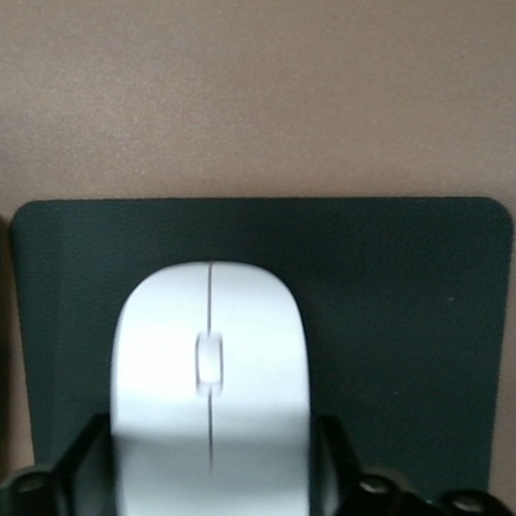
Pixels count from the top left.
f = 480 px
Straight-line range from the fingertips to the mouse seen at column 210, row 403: 3.8 cm.
